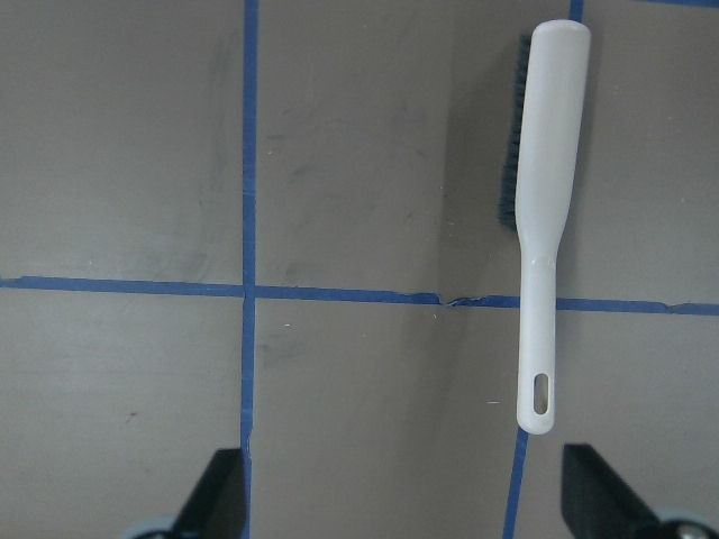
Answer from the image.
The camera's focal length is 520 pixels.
How much do the fingers need to go left or right to get in line with the brush handle at pixel <560, 42> (centimeters)? No need to be exact.
11 centimeters right.
how far forward along the gripper's pointing direction is the brush handle at pixel <560, 42> relative to the finger tips
In centimeters, please. No need to be exact.
19 centimeters.
